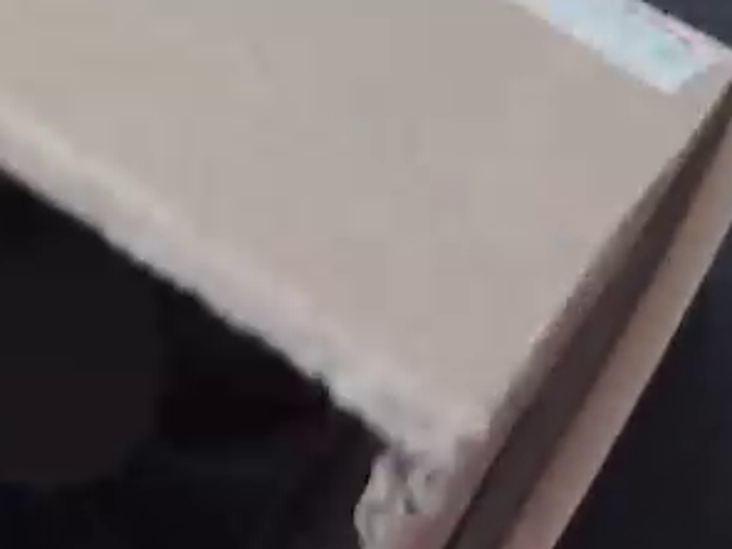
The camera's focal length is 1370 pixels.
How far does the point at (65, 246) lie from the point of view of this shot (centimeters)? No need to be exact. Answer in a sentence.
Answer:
In camera coordinates, the point at (65, 246) has a depth of 23 cm.
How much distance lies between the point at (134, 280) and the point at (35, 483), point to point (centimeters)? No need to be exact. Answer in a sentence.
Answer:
The point at (134, 280) and the point at (35, 483) are 4 cm apart.
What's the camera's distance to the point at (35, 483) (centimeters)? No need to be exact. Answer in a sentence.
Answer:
The point at (35, 483) sits 23 cm from the camera.
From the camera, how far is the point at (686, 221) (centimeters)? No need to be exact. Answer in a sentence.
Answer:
From where the picture was taken, the point at (686, 221) is about 17 cm away.
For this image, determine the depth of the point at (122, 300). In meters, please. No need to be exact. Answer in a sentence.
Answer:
Looking through the camera, the point at (122, 300) is about 0.23 m away.
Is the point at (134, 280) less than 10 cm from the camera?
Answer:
Nope
